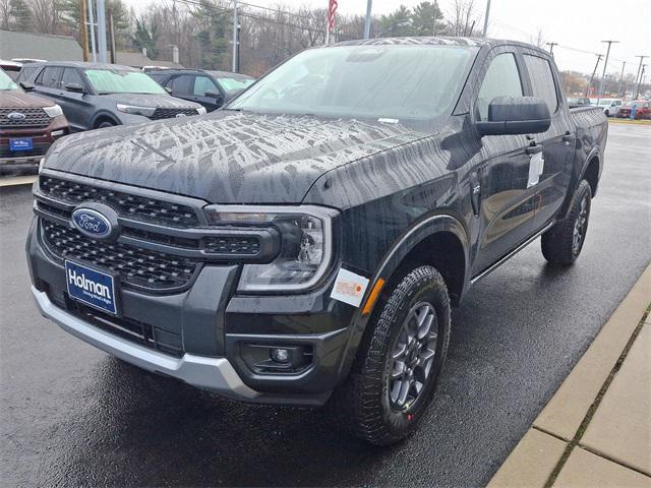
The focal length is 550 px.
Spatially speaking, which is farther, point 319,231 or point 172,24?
point 172,24

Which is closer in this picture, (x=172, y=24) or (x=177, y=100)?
(x=177, y=100)

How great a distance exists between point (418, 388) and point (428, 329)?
28cm

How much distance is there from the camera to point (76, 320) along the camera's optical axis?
2352mm

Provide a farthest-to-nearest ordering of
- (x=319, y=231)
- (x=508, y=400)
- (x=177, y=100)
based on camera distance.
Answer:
(x=177, y=100) → (x=508, y=400) → (x=319, y=231)

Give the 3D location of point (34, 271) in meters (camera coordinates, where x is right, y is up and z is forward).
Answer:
(-1.34, -0.13, 2.51)

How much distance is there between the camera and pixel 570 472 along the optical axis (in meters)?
2.35

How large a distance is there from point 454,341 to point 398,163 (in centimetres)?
167

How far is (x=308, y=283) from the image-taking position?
1.91 meters

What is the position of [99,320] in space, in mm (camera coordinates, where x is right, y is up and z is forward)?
(-951, -323, 2299)

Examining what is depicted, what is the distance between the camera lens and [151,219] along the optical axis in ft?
6.59

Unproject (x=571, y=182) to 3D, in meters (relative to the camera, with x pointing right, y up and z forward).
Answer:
(2.02, 0.51, 4.50)

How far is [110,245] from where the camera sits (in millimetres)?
2125

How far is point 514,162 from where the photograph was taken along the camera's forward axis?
10.7 ft

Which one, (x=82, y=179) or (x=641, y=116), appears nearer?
(x=82, y=179)

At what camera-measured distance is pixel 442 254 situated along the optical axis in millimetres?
2783

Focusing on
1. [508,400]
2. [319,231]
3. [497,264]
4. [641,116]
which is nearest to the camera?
[319,231]

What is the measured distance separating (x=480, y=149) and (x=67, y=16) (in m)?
73.6

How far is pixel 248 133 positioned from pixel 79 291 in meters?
1.02

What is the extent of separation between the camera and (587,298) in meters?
4.42

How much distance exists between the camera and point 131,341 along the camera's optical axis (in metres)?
2.18

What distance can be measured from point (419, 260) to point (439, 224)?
0.20m

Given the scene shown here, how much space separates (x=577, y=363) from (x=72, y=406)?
9.32 ft
